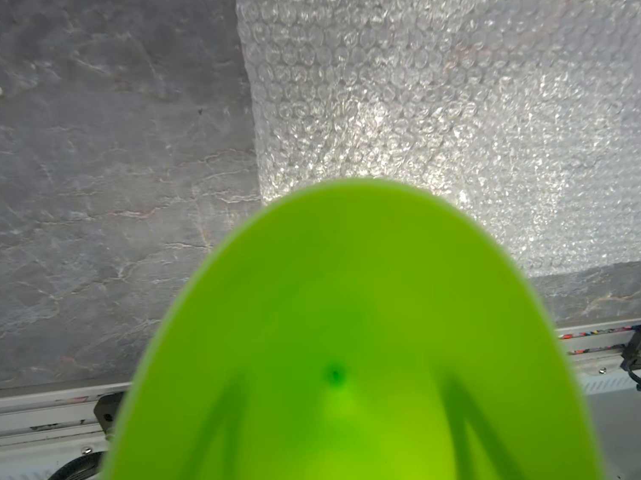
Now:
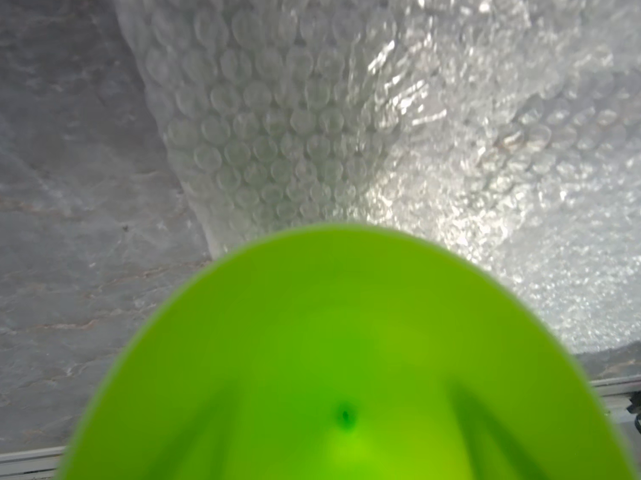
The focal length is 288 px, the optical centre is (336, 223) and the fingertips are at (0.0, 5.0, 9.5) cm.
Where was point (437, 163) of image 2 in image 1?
[413, 59]
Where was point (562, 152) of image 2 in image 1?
[496, 53]
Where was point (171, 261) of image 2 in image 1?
[227, 146]
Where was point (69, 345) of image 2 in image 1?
[129, 238]
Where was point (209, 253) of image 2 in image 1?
[256, 139]
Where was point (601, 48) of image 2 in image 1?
out of view
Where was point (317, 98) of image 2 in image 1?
[334, 1]
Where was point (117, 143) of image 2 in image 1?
[208, 37]
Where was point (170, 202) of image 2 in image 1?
[236, 88]
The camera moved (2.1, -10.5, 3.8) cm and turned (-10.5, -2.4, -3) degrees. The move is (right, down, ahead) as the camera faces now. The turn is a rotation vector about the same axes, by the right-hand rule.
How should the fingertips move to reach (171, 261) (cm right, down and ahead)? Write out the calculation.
Match in image 1: (227, 146)
Lens distortion: small
Corrected for the turn = (227, 146) rotated by (10.5, 2.4, 3) degrees = (239, 82)
Disparity in y = 82 - 261 = -179 px
Pixels from centre = 82 - 223 = -141 px
Depth = (focal length × move down - pixels from centre × move ahead) / disparity = (288 × (-10.5) - (-141) × 3.8) / (-179) = (-3024 - (-535.8)) / (-179) = -2488.2 / (-179) = 13.9 cm
Right of the camera = (x - centre x) × depth / focal length = (171 - 336) × 13.9 / 288 = -8.0 cm
Down from the camera = (y - centre y) × depth / focal length = (261 - 223) × 13.9 / 288 = 1.8 cm
From the fingertips = (right, down, depth) - fingertips = (-8.0, 1.8, 13.9) - (0.0, 5.0, 9.5) = (-8.0, -3.2, 4.4) cm
Between the fingers? no
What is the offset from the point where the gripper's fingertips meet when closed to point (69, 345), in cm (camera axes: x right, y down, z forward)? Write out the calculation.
Match in image 1: (129, 238)
Lens distortion: small
Corrected for the turn = (129, 238) rotated by (10.5, 2.4, 3) degrees = (146, 175)
Disparity in y = 175 - 345 = -170 px
Pixels from centre = 175 - 223 = -48 px
Depth = (focal length × move down - pixels from centre × move ahead) / disparity = (288 × (-10.5) - (-48) × 3.8) / (-170) = (-3024 - (-182.4)) / (-170) = -2841.6 / (-170) = 16.7 cm
Right of the camera ≈ -15.6 cm
Down from the camera ≈ 6.7 cm
From the fingertips = (right, down, depth) - fingertips = (-15.6, 6.7, 16.7) - (0.0, 5.0, 9.5) = (-15.6, 1.7, 7.2) cm
Between the fingers? no
